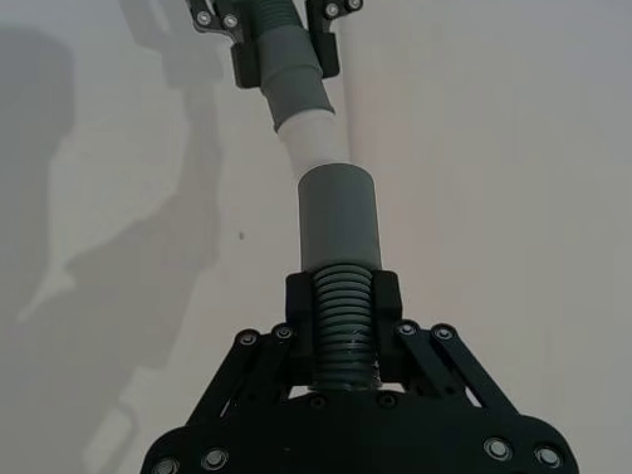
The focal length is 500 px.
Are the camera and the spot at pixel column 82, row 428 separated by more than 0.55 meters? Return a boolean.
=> False
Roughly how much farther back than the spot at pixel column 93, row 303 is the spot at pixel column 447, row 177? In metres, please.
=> 0.192 meters
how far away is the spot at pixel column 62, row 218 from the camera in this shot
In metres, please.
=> 0.245 meters
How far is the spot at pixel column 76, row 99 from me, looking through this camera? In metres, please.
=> 0.253 meters
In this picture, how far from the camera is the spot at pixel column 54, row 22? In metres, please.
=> 0.248 meters
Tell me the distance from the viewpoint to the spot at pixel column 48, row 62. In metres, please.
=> 0.245 meters
